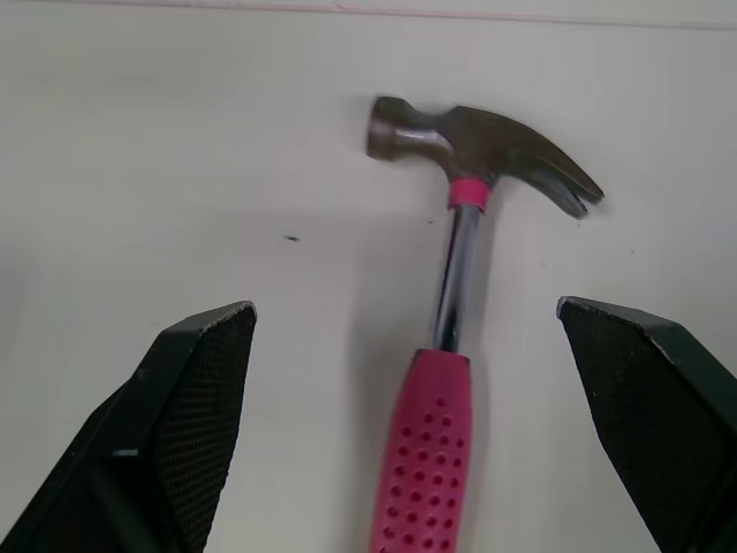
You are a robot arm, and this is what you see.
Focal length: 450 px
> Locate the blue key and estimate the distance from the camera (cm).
not visible
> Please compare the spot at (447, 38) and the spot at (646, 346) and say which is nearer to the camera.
spot at (646, 346)
